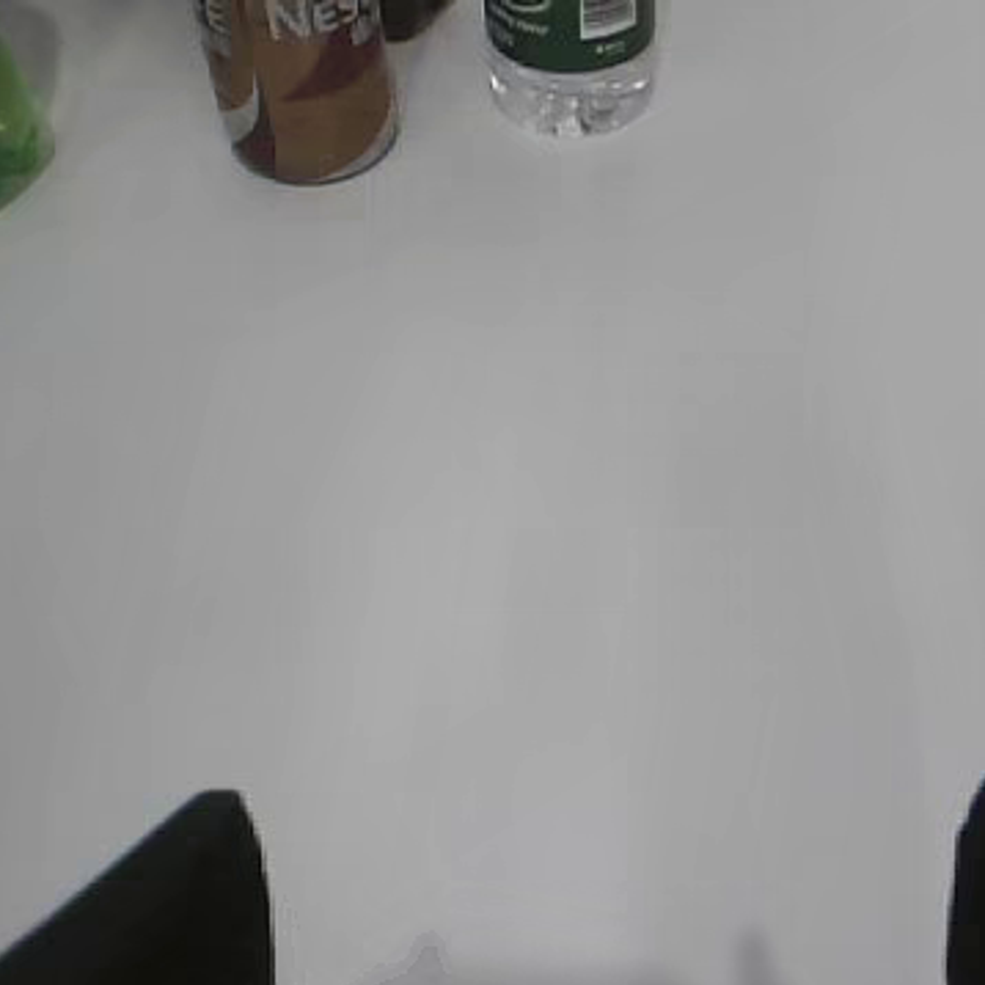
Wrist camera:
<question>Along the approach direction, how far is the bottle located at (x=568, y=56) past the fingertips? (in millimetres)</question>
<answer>316mm from the fingertips.</answer>
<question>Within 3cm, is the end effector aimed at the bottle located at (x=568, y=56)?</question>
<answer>No</answer>
